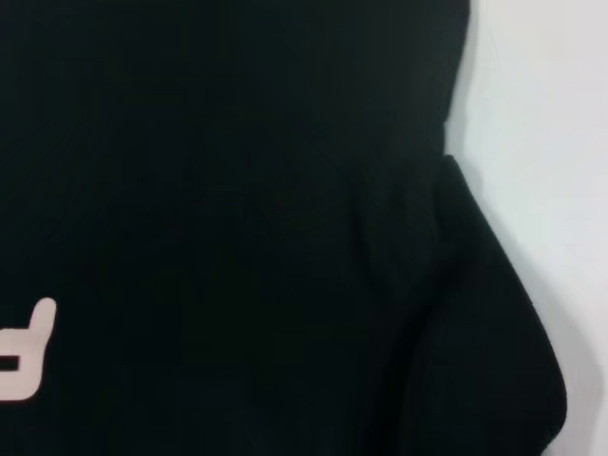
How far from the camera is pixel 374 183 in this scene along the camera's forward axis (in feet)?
0.793

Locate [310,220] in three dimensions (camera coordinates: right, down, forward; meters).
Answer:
(0.000, -0.004, 0.244)

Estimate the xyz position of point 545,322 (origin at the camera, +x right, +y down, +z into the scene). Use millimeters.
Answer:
(83, 33, 203)

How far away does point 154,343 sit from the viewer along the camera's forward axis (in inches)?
9.66

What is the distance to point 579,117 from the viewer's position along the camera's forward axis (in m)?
0.227

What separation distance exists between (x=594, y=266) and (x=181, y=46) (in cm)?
22.5

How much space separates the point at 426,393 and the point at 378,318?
32mm

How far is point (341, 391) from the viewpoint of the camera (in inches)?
8.44

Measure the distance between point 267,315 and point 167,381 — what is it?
0.049m

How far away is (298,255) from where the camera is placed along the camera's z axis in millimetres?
240

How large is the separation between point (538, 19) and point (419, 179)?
87mm

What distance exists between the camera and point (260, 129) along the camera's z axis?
0.887ft

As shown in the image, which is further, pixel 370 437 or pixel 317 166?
pixel 317 166

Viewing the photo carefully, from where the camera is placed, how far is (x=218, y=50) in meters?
0.298

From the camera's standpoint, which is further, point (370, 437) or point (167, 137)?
point (167, 137)

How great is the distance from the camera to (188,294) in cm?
24.9

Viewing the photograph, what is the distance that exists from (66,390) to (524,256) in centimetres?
19.6

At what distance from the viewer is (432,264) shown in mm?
219

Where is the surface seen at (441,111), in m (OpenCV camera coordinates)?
(0.056, -0.050, 0.245)

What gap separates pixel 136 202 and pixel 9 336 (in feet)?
0.278

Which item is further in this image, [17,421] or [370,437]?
[17,421]
